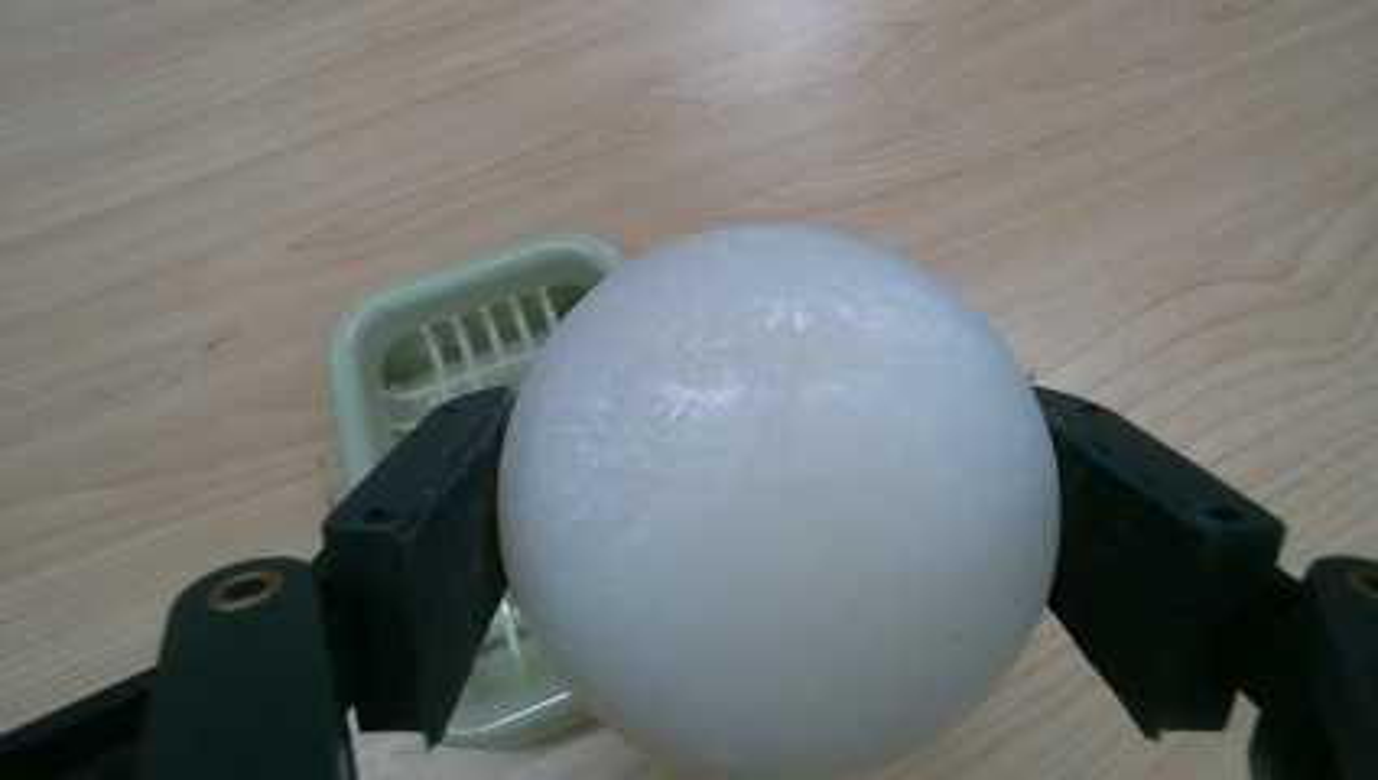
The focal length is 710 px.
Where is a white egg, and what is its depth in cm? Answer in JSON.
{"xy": [778, 495], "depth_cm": 6.8}
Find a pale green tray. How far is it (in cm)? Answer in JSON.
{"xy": [437, 339], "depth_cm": 20.1}
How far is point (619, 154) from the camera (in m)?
0.25
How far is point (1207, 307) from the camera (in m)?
0.23
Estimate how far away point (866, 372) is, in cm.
7.1
